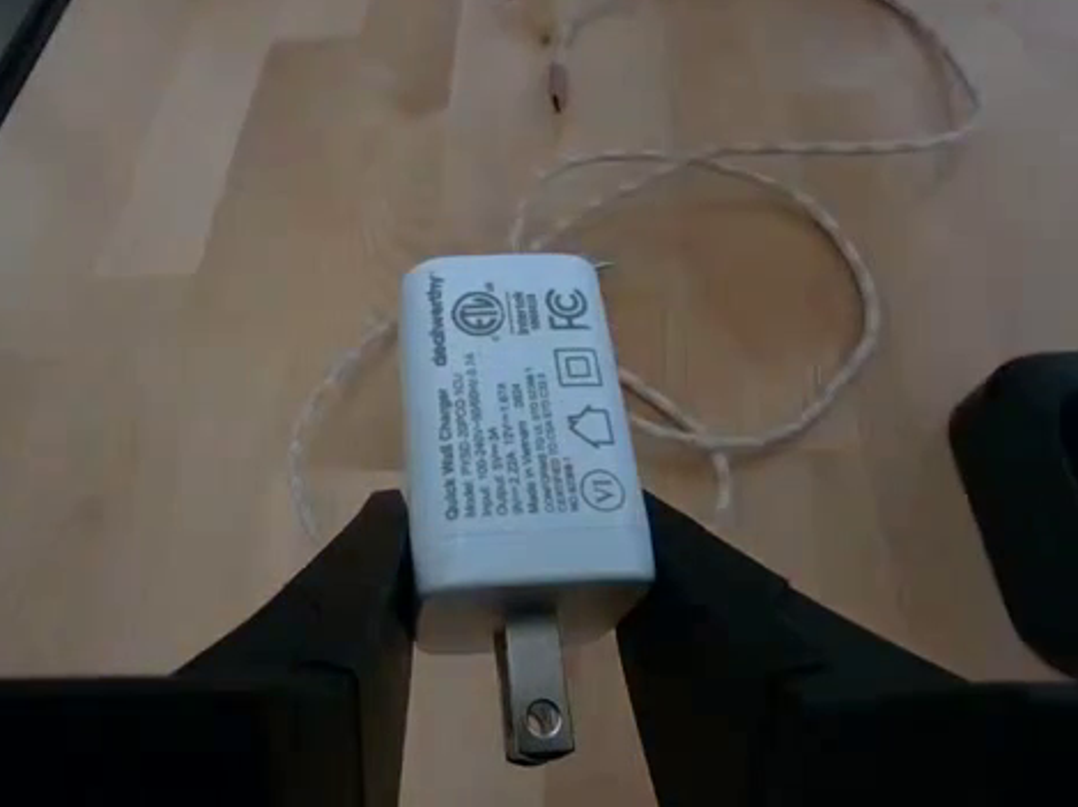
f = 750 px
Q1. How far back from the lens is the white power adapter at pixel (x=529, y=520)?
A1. I'd say 6.9 centimetres.

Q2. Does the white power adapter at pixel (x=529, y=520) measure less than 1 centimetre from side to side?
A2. no

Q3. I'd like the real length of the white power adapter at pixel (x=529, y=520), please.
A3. close to 5.5 centimetres

